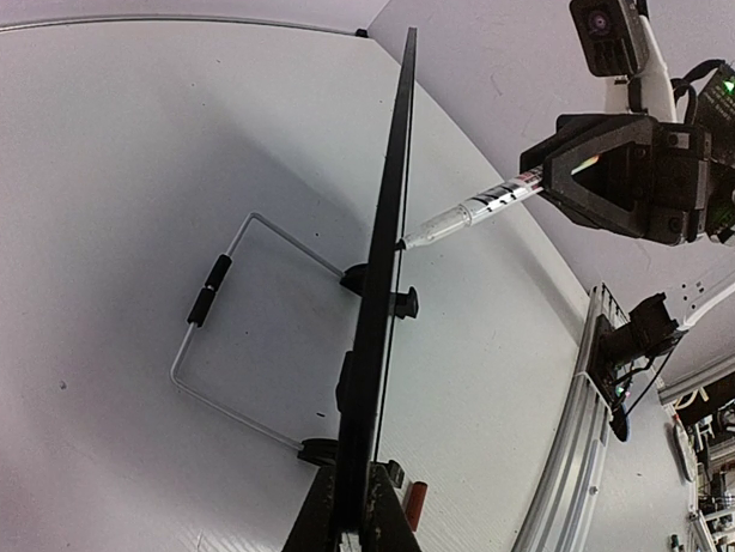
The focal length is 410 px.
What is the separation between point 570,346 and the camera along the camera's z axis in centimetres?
56.7

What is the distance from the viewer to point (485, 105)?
2.458ft

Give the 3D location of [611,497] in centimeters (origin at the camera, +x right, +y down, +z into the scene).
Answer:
(33.4, 30.1, 43.2)

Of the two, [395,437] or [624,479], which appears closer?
[395,437]

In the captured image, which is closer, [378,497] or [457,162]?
[378,497]

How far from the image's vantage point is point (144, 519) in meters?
0.17

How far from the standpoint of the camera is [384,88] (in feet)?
2.13

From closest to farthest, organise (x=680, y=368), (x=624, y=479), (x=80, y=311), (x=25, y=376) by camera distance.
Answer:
(x=25, y=376) < (x=80, y=311) < (x=624, y=479) < (x=680, y=368)

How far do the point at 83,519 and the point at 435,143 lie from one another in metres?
0.65

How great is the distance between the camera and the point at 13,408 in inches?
6.10

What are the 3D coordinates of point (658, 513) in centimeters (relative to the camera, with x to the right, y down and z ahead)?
(51.1, 41.2, 50.2)

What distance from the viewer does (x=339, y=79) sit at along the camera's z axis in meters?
0.57

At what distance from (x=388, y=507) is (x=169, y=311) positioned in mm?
220

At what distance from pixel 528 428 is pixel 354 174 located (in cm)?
34.5

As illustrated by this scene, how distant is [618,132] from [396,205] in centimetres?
14.1

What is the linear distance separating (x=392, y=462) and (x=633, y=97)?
0.967 ft

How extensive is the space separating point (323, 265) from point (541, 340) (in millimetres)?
336

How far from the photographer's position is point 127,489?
175mm

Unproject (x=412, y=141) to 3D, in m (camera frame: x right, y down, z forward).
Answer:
(0.068, -0.200, 0.586)

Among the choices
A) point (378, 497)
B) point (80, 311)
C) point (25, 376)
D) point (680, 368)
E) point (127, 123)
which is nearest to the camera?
point (378, 497)

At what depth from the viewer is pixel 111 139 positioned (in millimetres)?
280

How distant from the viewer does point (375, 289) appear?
0.269 feet

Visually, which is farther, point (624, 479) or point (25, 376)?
point (624, 479)
